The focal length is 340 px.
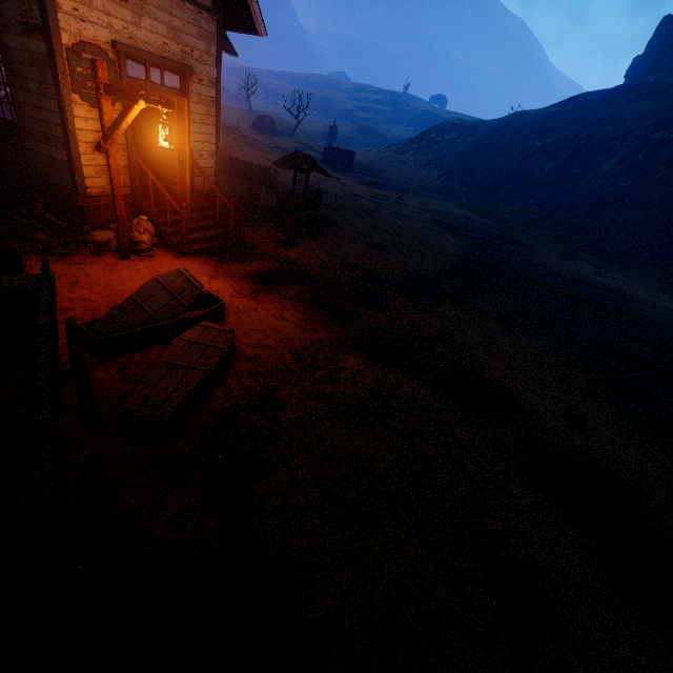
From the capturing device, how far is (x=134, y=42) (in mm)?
6816

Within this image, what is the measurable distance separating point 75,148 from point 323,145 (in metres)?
50.1

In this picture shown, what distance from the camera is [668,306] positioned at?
13242mm

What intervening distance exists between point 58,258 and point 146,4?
5404 millimetres

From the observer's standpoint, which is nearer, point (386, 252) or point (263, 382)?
point (263, 382)

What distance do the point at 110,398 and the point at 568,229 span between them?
27691 millimetres

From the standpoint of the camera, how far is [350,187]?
24.5 m

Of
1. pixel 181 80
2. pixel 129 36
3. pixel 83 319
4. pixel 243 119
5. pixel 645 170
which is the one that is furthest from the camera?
pixel 243 119

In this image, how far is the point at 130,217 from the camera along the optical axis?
828cm

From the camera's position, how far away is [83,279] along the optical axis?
6.14 metres

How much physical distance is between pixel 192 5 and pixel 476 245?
1299 centimetres

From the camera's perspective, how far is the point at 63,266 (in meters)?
6.36

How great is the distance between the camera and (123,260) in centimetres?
714

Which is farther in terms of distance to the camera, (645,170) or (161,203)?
(645,170)

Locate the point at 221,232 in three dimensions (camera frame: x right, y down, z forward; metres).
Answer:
(-3.11, -2.80, 9.09)

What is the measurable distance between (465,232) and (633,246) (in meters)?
11.2

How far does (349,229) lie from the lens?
44.0ft

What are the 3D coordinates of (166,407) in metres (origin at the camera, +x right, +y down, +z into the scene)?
(-1.78, 0.74, 3.53)

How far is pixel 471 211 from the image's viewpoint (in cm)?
2689

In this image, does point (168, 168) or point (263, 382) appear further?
point (168, 168)

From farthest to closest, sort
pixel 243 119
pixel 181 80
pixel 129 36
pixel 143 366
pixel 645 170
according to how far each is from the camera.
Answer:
pixel 243 119 > pixel 645 170 > pixel 181 80 > pixel 129 36 > pixel 143 366

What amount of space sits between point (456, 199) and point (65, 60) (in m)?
31.7

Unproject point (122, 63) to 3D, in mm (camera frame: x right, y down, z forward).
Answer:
(-4248, -5417, 6680)
